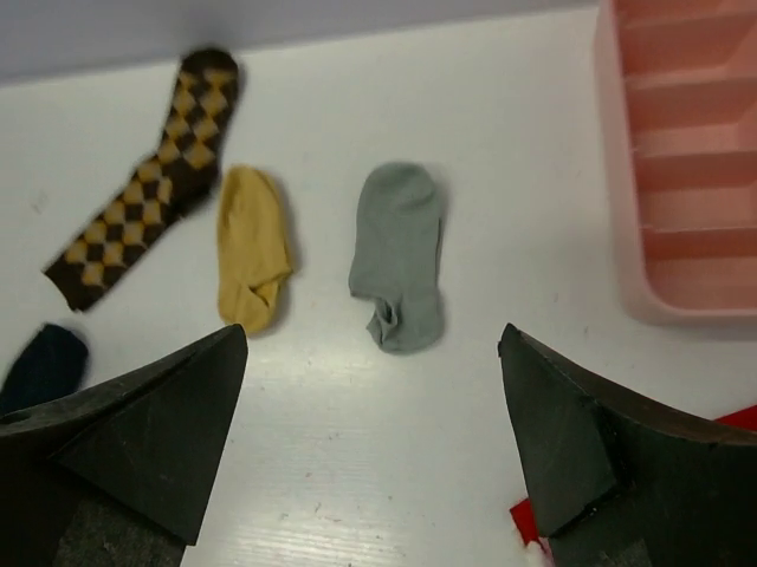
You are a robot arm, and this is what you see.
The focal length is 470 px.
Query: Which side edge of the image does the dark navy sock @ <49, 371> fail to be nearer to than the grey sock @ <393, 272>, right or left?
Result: Right.
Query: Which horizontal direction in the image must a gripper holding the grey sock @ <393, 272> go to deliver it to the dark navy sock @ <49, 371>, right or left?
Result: Left.
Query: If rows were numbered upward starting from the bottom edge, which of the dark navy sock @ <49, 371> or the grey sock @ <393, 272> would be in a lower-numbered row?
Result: The dark navy sock.
